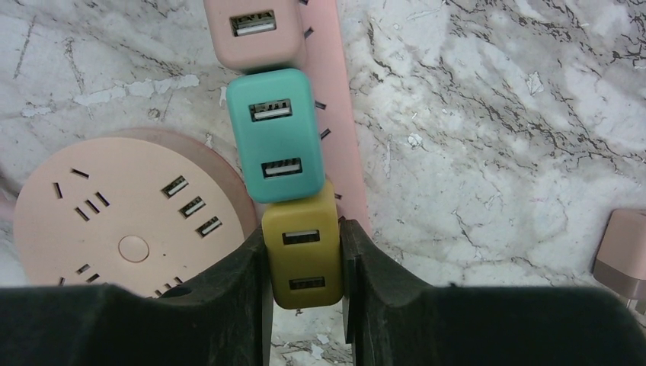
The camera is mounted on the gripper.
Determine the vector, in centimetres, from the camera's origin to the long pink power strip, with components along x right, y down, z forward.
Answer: (-0.1, -4.9, 13.8)
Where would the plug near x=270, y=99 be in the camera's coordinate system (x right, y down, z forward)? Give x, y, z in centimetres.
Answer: (-1.6, -2.5, 9.7)
